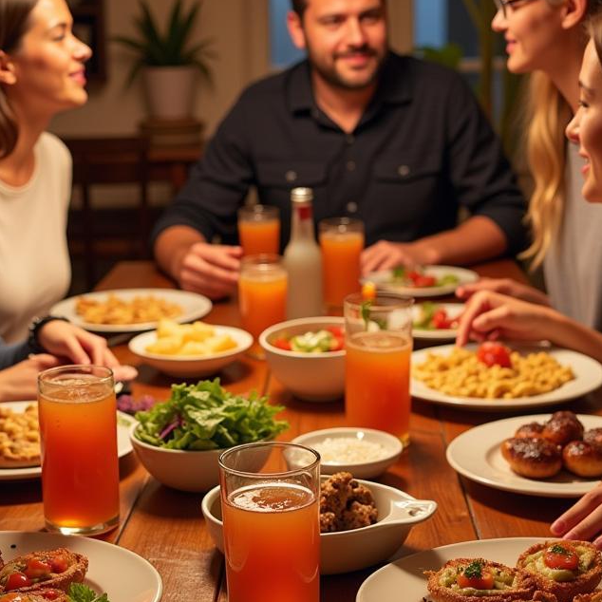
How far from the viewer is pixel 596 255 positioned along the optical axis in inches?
95.9

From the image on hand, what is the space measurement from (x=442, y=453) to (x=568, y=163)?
1.12m

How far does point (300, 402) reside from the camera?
193 centimetres

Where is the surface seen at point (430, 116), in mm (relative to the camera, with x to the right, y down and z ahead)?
(375, -534, 3476)

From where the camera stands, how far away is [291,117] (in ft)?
11.5

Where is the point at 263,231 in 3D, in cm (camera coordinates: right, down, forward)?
(-8, -16, 270)

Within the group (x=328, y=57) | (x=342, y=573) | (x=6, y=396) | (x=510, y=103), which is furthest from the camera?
(x=510, y=103)

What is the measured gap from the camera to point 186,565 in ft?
4.34

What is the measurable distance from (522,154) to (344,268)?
3.43m

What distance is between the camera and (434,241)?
3.01 metres

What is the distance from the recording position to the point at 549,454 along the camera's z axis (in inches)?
59.9

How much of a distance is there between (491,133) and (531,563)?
242 cm

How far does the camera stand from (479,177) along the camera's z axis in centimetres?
342

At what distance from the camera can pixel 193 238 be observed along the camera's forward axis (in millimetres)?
3085

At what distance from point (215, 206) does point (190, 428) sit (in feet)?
6.52

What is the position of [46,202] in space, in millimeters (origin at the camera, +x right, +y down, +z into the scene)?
(-626, -242, 2960)

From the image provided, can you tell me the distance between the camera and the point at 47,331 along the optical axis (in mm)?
2100

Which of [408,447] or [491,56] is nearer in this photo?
[408,447]

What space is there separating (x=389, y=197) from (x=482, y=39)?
162 cm

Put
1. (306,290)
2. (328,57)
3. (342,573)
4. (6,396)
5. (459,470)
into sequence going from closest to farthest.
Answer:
(342,573) → (459,470) → (6,396) → (306,290) → (328,57)

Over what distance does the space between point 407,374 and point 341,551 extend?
1.63ft

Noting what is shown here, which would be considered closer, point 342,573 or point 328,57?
point 342,573

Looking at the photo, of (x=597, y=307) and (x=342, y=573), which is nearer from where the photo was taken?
(x=342, y=573)
